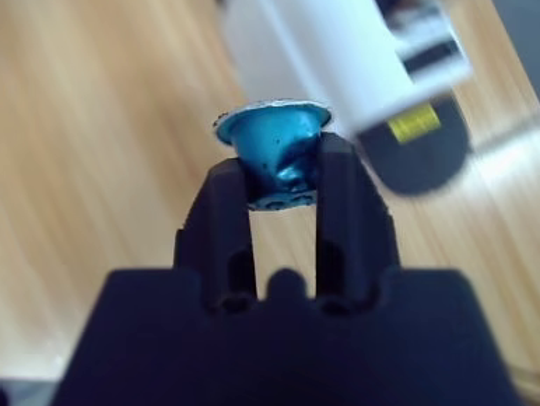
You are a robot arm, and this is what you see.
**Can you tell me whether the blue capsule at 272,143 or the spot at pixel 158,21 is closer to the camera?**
the blue capsule at 272,143

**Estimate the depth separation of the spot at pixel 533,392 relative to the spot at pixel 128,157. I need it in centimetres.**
roughly 12 cm

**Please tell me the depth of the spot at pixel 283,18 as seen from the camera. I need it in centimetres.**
roughly 32 cm

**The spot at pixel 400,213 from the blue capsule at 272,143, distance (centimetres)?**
roughly 43 cm

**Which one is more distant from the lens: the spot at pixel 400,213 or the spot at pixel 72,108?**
the spot at pixel 400,213

